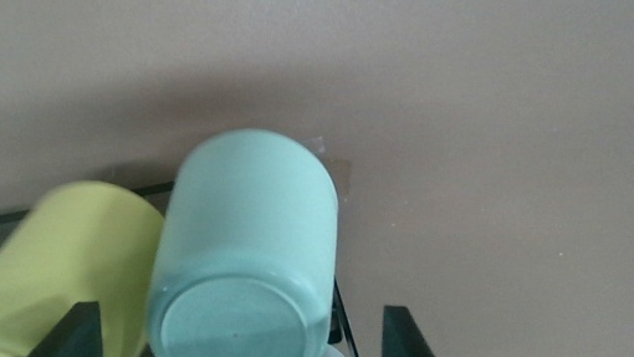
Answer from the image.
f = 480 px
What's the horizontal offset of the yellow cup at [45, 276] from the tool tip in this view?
Left 7.2 cm.
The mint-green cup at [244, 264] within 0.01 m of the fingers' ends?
Nope.
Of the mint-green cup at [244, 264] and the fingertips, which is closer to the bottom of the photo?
The fingertips.
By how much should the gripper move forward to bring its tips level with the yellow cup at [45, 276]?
0.8 cm.
